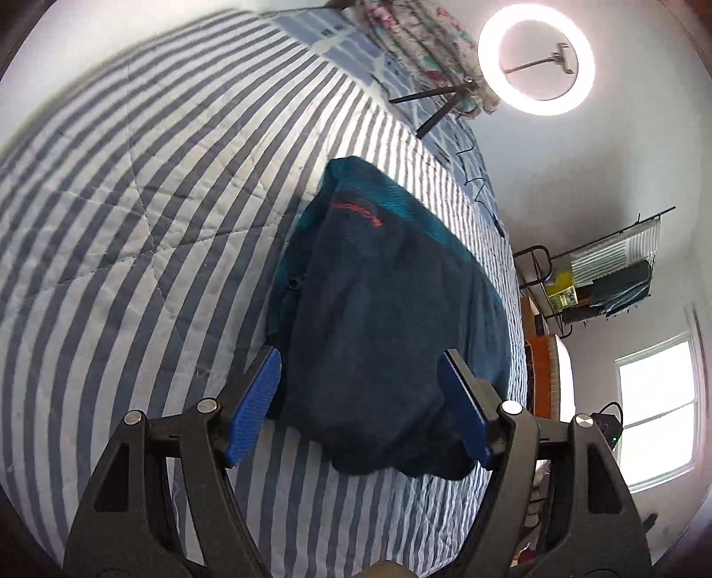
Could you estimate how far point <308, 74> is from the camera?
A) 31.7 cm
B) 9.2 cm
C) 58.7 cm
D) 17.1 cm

A

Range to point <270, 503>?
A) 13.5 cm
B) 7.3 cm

A

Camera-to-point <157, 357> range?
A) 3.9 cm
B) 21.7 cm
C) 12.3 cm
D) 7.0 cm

C

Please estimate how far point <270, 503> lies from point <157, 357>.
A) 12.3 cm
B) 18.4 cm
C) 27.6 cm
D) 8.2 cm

A

